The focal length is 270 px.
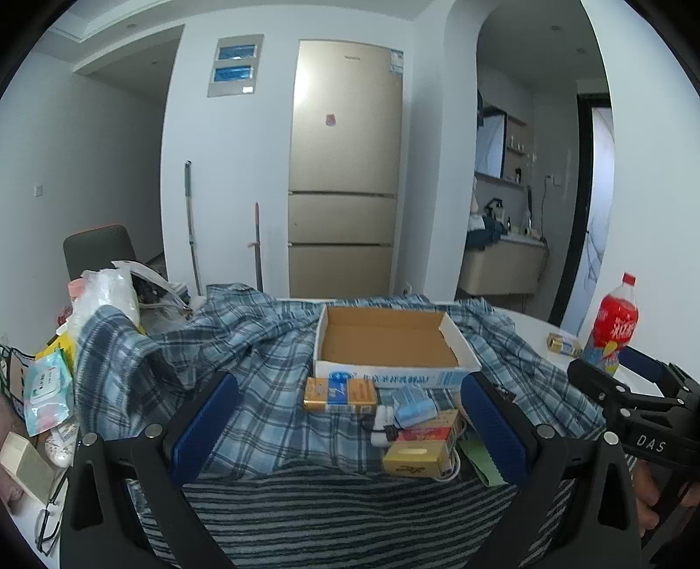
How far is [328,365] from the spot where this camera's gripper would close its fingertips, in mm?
218

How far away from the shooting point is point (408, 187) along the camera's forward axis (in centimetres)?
166.4

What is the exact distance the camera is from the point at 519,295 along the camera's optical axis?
2.10 metres

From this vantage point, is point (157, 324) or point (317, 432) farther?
point (157, 324)

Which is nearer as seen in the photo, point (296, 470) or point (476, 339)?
point (296, 470)

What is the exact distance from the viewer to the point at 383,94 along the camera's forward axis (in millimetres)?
1010

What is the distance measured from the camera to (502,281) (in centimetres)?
163.4

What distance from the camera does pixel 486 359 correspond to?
43.0cm

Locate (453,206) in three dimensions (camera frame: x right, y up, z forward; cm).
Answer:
(58.6, 50.0, 138.3)

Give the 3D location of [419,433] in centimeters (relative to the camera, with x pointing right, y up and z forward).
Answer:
(7.0, -14.1, 24.2)

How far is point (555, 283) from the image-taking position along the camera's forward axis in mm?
1699

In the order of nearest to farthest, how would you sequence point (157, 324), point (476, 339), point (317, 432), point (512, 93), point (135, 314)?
point (317, 432)
point (135, 314)
point (157, 324)
point (476, 339)
point (512, 93)

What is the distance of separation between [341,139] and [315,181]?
0.767ft

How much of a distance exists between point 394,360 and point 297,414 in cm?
19.0

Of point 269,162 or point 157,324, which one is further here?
point 269,162

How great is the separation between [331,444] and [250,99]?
1839 millimetres

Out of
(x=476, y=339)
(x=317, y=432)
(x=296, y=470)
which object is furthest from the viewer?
(x=476, y=339)

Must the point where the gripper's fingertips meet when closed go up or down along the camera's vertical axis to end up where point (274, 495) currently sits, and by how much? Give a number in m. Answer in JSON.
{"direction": "down", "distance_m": 0.127}

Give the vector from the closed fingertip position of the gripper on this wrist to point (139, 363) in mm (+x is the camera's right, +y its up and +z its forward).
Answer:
(-152, -14, 16)

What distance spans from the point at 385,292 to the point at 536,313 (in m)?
1.52

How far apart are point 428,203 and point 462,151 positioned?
1.244 feet

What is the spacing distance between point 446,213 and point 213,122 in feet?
5.11

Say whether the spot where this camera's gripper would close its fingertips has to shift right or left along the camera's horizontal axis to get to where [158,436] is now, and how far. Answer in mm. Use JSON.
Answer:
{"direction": "left", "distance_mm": 58}

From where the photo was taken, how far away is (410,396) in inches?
11.29

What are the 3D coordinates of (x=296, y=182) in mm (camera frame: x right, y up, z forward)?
(-243, 508, 1124)

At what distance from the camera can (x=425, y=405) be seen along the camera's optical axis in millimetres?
261

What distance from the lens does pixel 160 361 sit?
0.18 m
